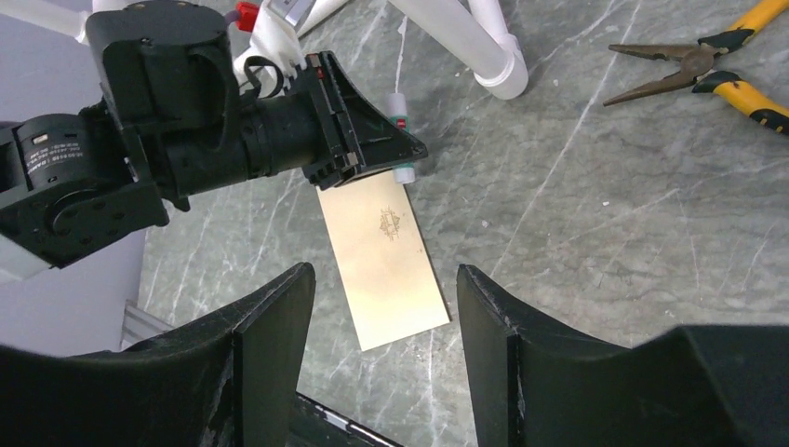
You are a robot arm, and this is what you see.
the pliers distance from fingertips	26.4cm
